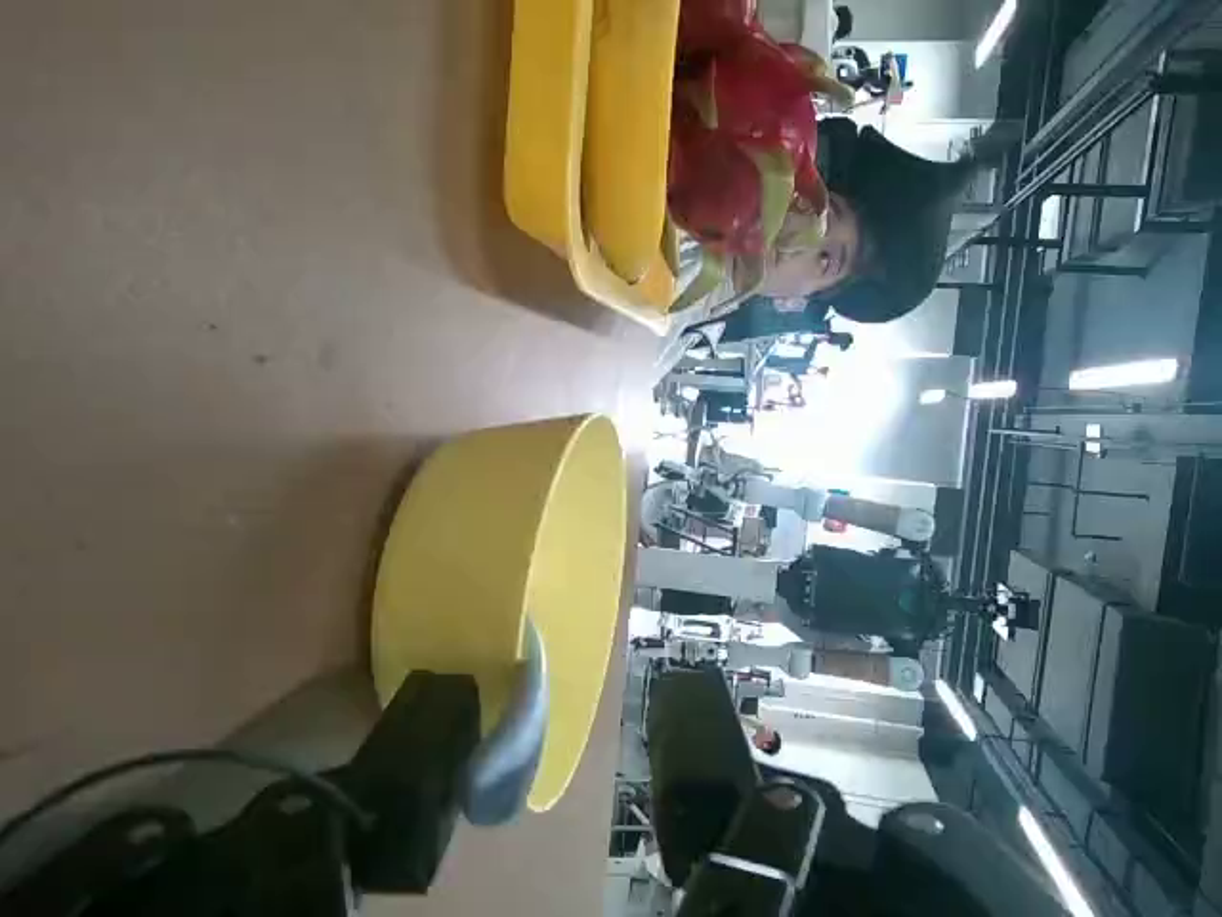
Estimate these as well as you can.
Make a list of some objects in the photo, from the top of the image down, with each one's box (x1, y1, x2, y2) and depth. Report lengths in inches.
1. yellow plastic basket: [504, 0, 678, 332]; 9.1 in
2. red dragon fruit: [668, 0, 827, 258]; 13.6 in
3. yellow bowl: [372, 415, 626, 812]; 7.1 in

